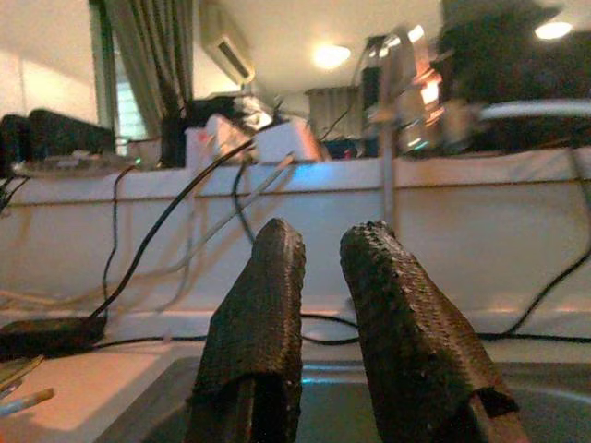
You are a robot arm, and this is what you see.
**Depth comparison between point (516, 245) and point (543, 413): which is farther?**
Point (516, 245)

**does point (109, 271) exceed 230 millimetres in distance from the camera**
Yes

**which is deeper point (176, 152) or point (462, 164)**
Point (176, 152)

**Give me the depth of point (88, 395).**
390 millimetres

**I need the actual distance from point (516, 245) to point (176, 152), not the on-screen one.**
482 millimetres

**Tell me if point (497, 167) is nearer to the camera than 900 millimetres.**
Yes

